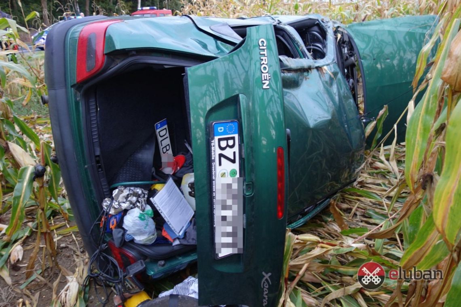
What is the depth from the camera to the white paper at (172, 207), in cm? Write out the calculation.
Edges: (154, 195), (183, 236)
Physical span across the view ≈ 33.0 cm
Apparent span = √((183 - 154)² + (236 - 195)²) = 50 px
Focal length ≈ 330 px
Distance from the camera = focal length · physical span / apparent span = 330 · 33.0 / 50 = 217.8 cm
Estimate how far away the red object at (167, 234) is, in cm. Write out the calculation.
Edges: (162, 229), (173, 242)
Physical span across the view ≈ 11.0 cm
Apparent span = √((173 - 162)² + (242 - 229)²) = 17 px
Distance from the camera = focal length · physical span / apparent span = 330 · 11.0 / 17 = 213.5 cm
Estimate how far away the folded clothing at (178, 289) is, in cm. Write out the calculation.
Edges: (158, 295), (198, 297)
Physical span across the view ≈ 24.0 cm
Apparent span = √((198 - 158)² + (297 - 295)²) = 40 px
Distance from the camera = focal length · physical span / apparent span = 330 · 24.0 / 40 = 198.0 cm
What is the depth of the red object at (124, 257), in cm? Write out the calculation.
Edges: (109, 240), (130, 265)
Physical span across the view ≈ 19.4 cm
Apparent span = √((130 - 109)² + (265 - 240)²) = 33 px
Distance from the camera = focal length · physical span / apparent span = 330 · 19.4 / 33 = 194.0 cm
